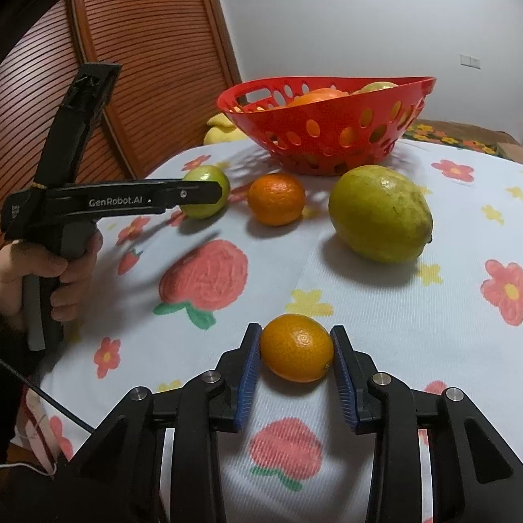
Suppose the yellow-green fruit located at (380, 213) gets carried past the slatted wooden door located at (141, 81) to its far side. Would it go right or left across the image?
[1] right
[2] left
[2]
A scan reads the image's pixels row by row starting from the bottom. Which does it reach first, the small orange located at (297, 348) or the yellow-green fruit located at (380, 213)?
[1] the yellow-green fruit
[2] the small orange
[2]
Scanning the image column by column from left to right, which do you reach first, the slatted wooden door located at (141, 81) or the small orange located at (297, 348)?
[1] the slatted wooden door
[2] the small orange
[1]
Which direction should the yellow-green fruit located at (380, 213) be pushed, away from the camera or toward the camera, so it ends up the same distance from the lens as the slatted wooden door located at (141, 81)?
[1] away from the camera
[2] toward the camera
[1]
If pixel size alone were used to judge real size, would that method underestimate or overestimate the slatted wooden door located at (141, 81) relative to the small orange located at (297, 348)?
[1] underestimate
[2] overestimate
[1]
If the yellow-green fruit located at (380, 213) were pushed sideways until it fit snugly against the small orange located at (297, 348), which way would it travel in the photo, left or right?
[1] right
[2] left
[2]
